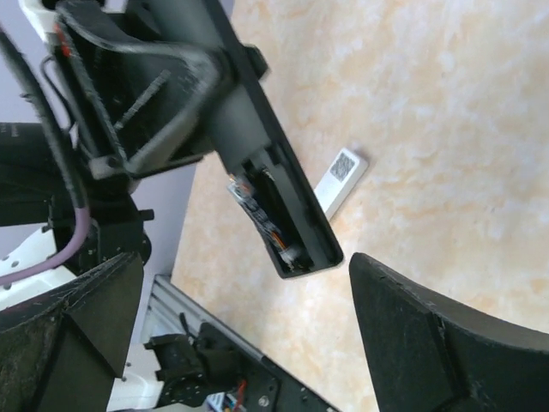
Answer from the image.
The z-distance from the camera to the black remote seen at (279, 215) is 15.8cm.
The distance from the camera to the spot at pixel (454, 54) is 40.3cm.
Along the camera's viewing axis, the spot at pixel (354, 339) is 43.7cm out.
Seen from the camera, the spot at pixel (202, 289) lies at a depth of 66.7cm.
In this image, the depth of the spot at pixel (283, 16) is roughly 61.4cm.
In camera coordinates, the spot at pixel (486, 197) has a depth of 36.0cm.
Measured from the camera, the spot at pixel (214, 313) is 63.1cm away.
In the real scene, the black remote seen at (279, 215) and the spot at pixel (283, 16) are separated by 55.5cm, point to point.
